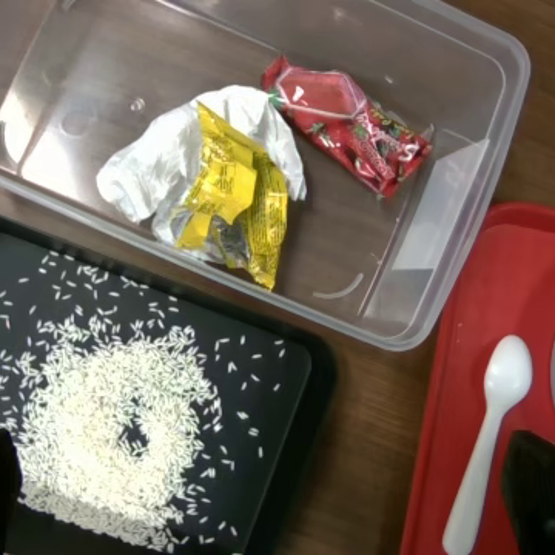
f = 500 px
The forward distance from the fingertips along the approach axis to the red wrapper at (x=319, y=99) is 278 millimeters.
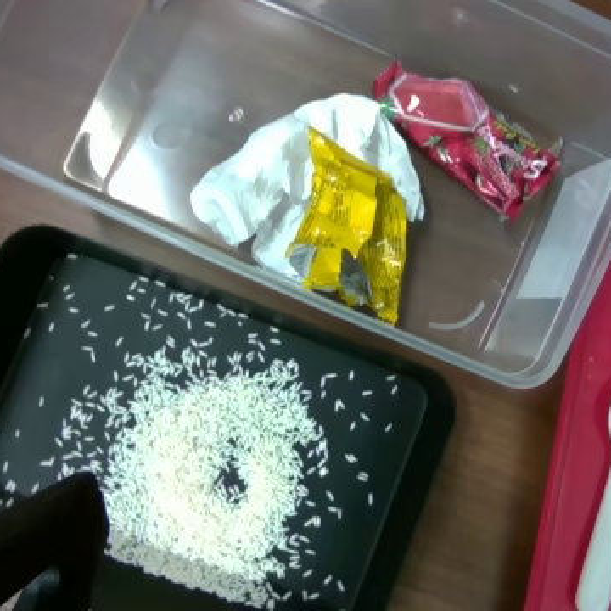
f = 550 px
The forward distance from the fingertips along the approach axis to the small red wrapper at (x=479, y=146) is 272 millimeters.
